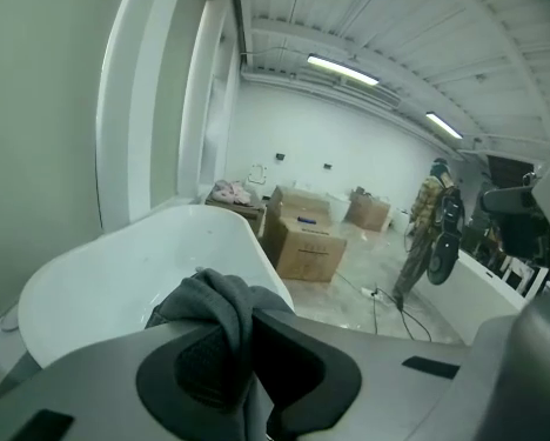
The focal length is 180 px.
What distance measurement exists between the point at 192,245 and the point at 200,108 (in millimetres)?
1287

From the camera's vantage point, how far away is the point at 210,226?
51.40 inches

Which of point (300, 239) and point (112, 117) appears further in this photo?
point (300, 239)

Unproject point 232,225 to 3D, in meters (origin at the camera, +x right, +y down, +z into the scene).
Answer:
(-0.307, 0.033, 1.249)

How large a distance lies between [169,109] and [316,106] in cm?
352.6

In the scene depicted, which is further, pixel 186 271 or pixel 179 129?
pixel 179 129

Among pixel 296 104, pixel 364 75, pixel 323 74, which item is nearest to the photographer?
pixel 364 75

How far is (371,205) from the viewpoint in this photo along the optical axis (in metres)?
3.70

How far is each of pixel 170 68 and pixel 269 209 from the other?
1.64m

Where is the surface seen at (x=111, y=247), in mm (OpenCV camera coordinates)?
(-664, 113, 533)

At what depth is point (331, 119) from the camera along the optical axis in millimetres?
3796

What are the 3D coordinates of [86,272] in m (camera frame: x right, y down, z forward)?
(-0.637, 0.183, 0.386)

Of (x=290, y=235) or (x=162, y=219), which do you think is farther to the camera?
(x=290, y=235)

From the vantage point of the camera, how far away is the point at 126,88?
0.49 metres

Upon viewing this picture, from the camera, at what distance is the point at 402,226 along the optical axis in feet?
14.47

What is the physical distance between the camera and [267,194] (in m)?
4.24

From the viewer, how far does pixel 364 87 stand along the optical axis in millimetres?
3036

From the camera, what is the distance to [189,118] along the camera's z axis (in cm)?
143.3

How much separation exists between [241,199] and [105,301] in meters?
1.22

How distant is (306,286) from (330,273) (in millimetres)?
275

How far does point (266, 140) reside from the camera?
379.6cm

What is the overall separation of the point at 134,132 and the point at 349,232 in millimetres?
3538

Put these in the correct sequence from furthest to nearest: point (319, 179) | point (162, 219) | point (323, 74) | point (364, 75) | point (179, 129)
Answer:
point (319, 179) > point (323, 74) > point (364, 75) > point (179, 129) > point (162, 219)
